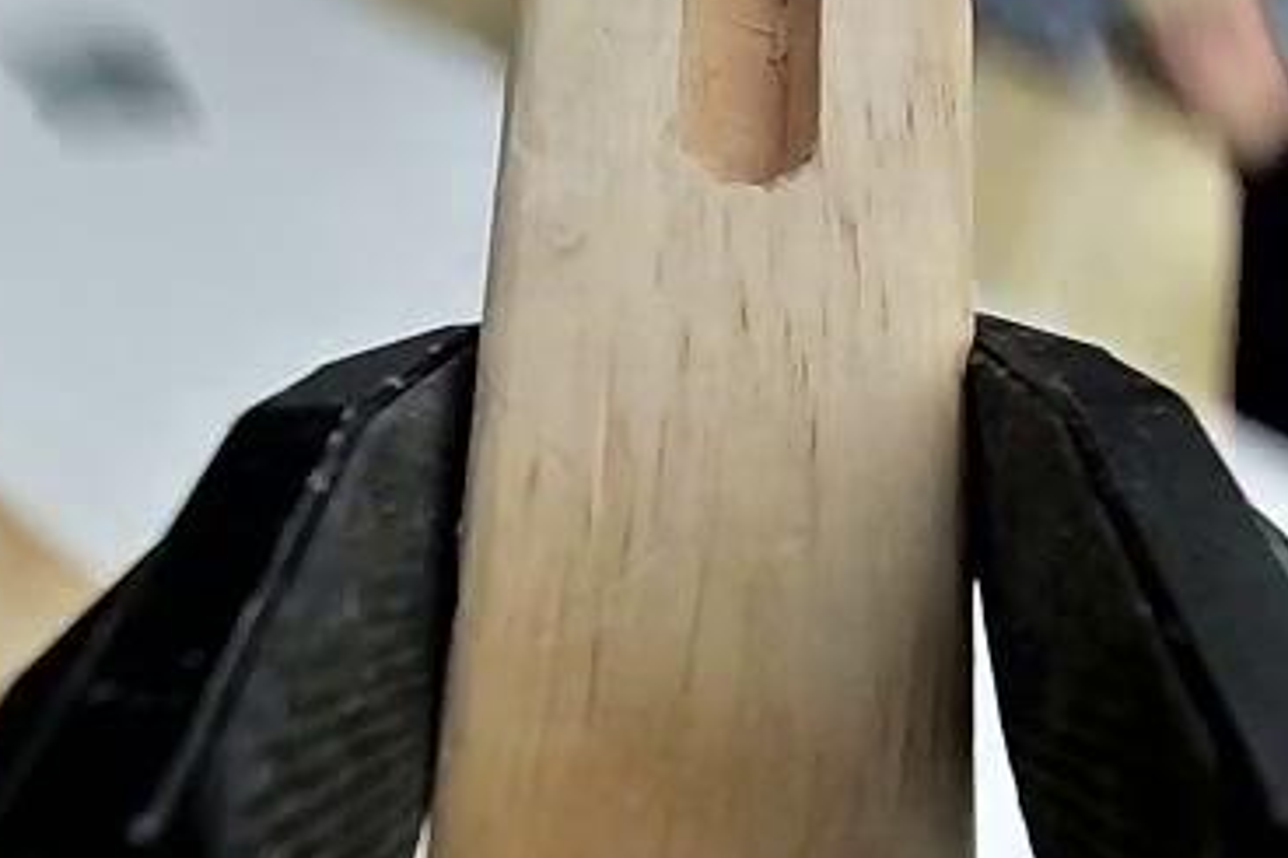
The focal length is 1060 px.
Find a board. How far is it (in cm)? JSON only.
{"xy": [701, 789], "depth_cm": 7.6}
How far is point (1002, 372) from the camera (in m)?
0.082
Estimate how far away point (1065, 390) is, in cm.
7.4
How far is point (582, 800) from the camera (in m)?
0.076
